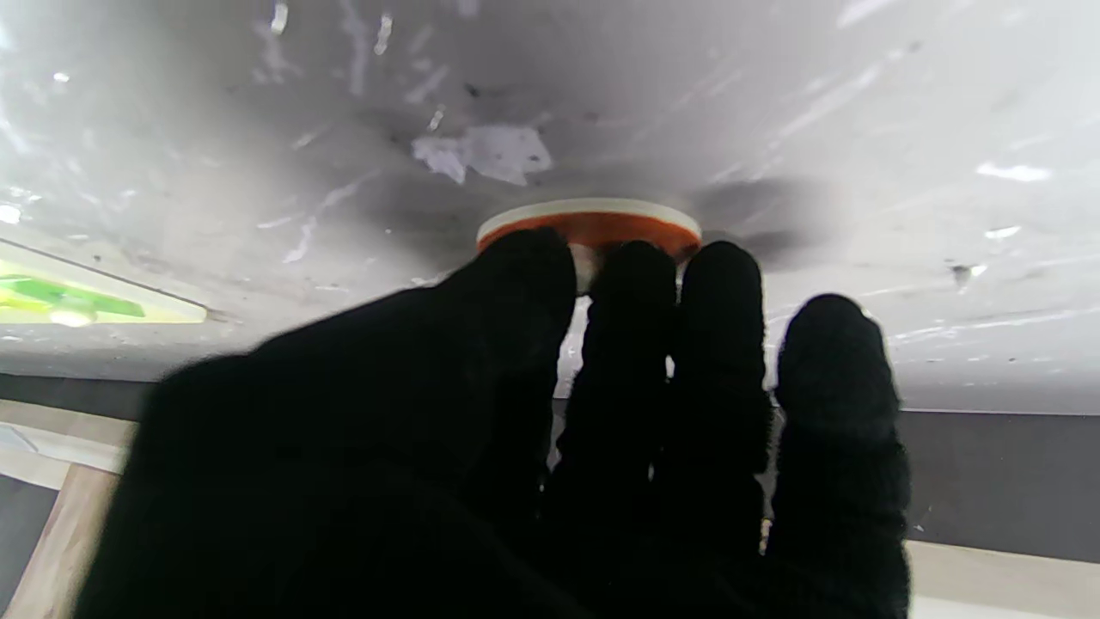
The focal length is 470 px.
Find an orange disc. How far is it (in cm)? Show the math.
Position in the image: (589, 226)
Edge pixels: (484, 222), (702, 232)
Apparent size = sqrt((702 - 484)**2 + (232 - 222)**2) = 218 px
Real size ~ 4.8 cm
Distance = focal length * real size / apparent size = 470 * 4.8 / 218 = 10.3 cm
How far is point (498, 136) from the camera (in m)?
0.077
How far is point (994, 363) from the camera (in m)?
0.189
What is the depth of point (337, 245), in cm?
12.9
